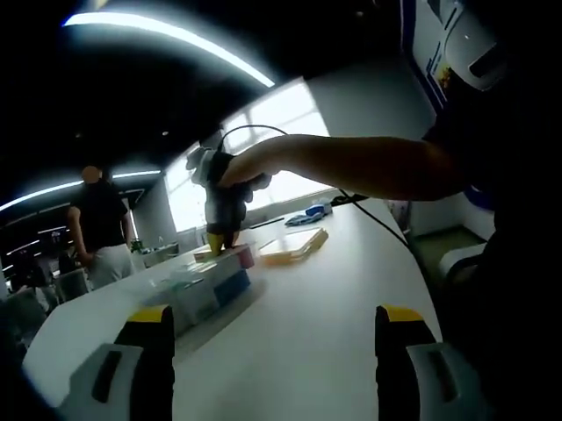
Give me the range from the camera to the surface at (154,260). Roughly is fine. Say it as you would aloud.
Two hundred ninety centimetres.
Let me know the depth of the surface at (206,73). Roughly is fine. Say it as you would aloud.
One hundred seventy-eight centimetres.
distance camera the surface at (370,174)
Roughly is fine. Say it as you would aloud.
Twenty-one centimetres.
